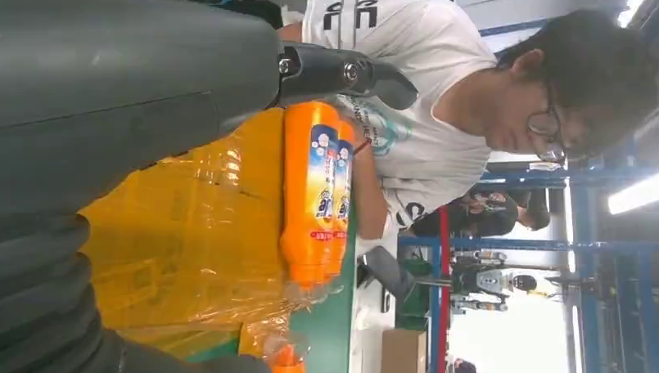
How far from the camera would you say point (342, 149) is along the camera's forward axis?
55.0 cm

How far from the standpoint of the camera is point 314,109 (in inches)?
18.88

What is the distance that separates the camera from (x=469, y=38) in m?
0.58

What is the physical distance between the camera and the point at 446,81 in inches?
23.70

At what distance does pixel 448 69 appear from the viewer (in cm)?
59.7

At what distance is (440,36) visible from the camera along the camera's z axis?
580mm

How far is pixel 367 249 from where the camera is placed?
38.59 inches

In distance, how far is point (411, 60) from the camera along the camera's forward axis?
2.017 ft
